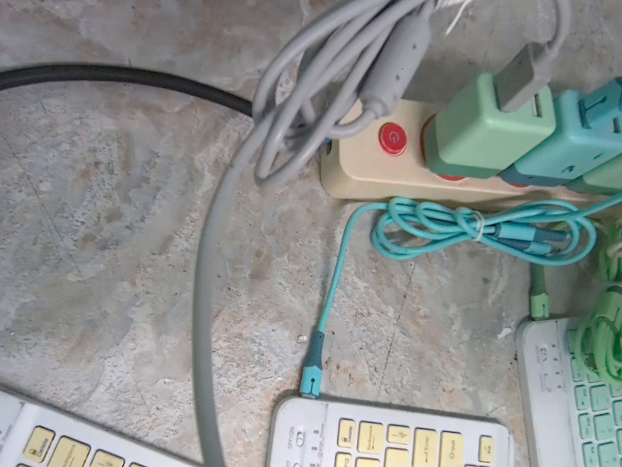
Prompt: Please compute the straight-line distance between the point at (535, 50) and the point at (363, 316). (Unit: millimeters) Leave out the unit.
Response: 142

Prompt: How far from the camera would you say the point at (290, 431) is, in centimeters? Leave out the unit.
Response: 21.6

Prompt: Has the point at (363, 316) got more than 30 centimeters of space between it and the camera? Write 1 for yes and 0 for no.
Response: 0

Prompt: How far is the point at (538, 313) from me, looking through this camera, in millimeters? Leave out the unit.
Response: 278

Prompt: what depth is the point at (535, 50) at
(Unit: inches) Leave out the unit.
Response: 7.3

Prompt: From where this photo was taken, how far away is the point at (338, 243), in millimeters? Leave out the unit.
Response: 254

